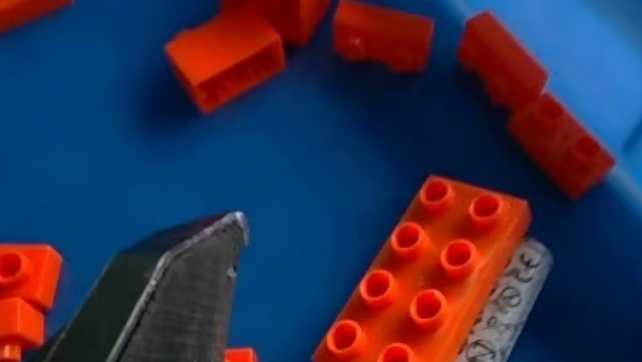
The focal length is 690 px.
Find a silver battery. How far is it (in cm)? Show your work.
Position in the image: (495, 331)
Endpoints: (480, 315), (517, 334)
Apparent span = √((517 − 480)² + (334 − 315)²) = 42 px
Real span ≈ 1.0 cm
Distance = focal length × real span / apparent span = 690 × 1.0 / 42 = 16.4 cm
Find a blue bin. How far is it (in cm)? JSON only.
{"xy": [54, 132], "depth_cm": 19.7}
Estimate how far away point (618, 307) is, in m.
0.178
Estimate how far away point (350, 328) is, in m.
0.158
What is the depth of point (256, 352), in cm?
17.0
